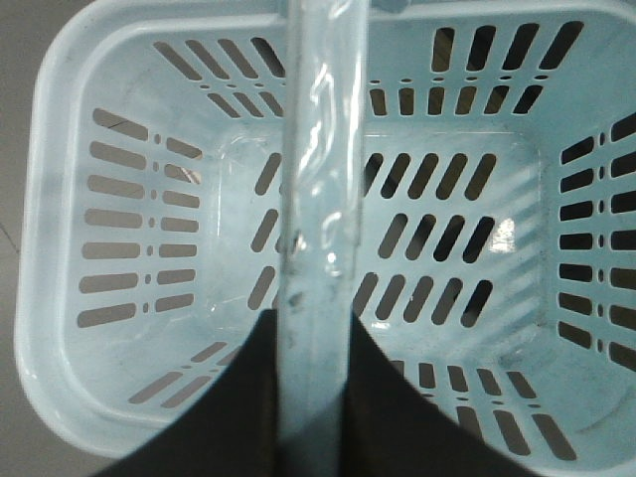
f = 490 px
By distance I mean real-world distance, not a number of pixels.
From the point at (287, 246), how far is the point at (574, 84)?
Roughly 21.4 centimeters
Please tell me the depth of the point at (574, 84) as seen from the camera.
Roughly 24.1 centimeters
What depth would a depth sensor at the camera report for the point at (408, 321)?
Roughly 32.1 centimeters
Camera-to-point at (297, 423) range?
Roughly 8.5 centimeters
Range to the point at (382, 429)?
Roughly 6.9 centimeters
